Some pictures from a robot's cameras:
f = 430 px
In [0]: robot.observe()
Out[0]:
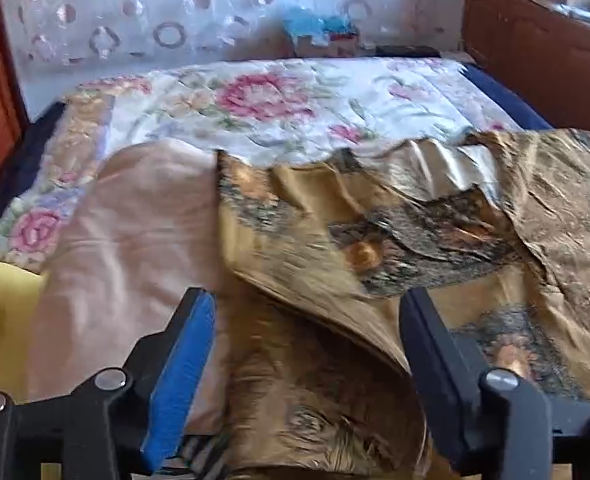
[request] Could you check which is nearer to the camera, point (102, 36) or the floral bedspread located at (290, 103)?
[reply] Going with the floral bedspread located at (290, 103).
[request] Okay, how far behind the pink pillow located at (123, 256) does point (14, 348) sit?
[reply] That's about 72 millimetres.
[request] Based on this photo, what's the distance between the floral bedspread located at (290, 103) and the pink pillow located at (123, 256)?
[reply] Somewhere around 917 millimetres.
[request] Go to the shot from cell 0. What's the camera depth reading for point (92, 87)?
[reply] 1132 millimetres.
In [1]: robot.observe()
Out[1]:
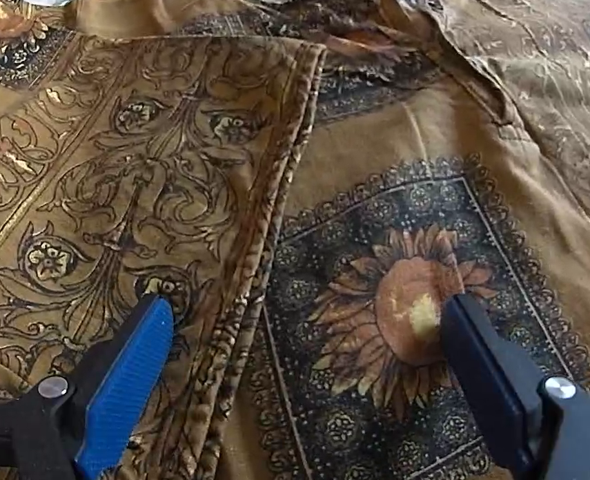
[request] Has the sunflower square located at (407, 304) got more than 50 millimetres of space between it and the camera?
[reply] Yes.
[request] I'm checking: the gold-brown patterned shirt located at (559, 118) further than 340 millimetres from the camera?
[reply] No.
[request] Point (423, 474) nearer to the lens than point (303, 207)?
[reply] Yes.
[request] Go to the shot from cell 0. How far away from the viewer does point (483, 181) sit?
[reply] 390 millimetres.
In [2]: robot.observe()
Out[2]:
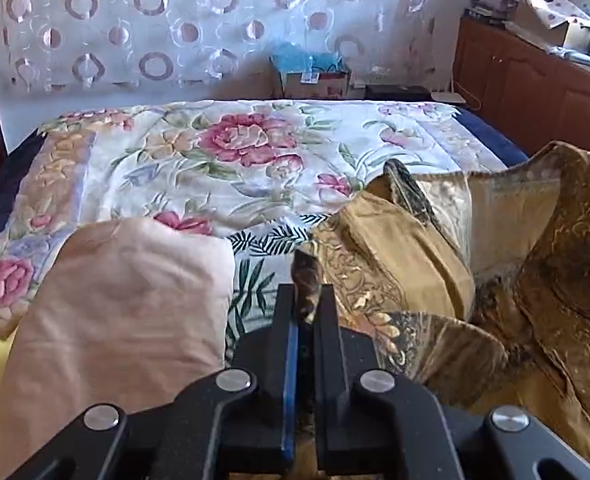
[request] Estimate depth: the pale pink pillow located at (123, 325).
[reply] 253 millimetres from the camera.
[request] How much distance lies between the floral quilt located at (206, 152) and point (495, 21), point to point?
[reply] I get 1582 millimetres.
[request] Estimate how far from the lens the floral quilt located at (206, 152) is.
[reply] 1043 millimetres or so.
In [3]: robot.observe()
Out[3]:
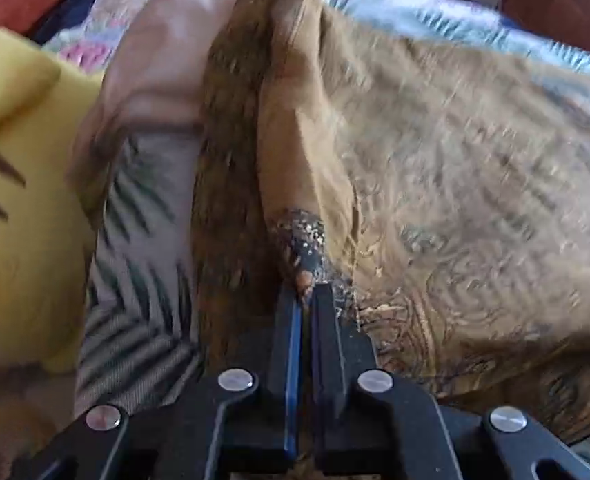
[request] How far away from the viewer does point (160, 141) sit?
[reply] Looks like 215 millimetres.
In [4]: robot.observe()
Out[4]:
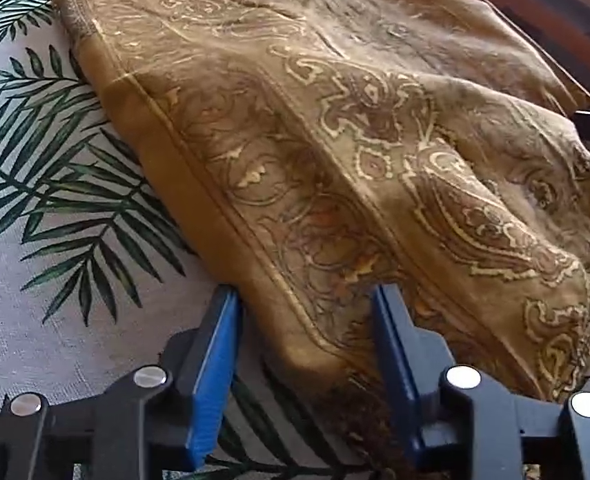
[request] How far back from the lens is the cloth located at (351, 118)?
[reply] Its depth is about 155 millimetres.
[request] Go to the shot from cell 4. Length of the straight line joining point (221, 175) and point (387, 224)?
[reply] About 57 millimetres, straight-line.
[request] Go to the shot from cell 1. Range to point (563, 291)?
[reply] The camera is 117 millimetres from point (563, 291).
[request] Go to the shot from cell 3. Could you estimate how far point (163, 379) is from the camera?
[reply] Depth: 144 millimetres.
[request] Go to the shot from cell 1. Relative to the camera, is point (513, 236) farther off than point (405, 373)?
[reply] Yes.
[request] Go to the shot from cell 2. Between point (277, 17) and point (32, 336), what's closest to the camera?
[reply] Going with point (32, 336).
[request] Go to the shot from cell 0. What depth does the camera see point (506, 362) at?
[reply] Point (506, 362) sits about 243 millimetres away.
